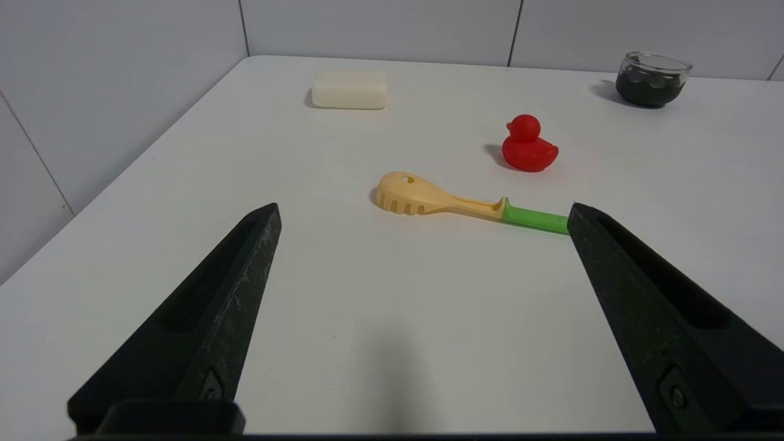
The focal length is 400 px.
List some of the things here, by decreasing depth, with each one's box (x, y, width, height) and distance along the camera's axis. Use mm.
1. glass bowl: [616, 51, 76, 57]; 480 mm
2. white sponge block: [311, 71, 77, 38]; 458 mm
3. red rubber duck: [502, 115, 57, 57]; 364 mm
4. yellow green pasta spoon: [376, 172, 192, 63]; 309 mm

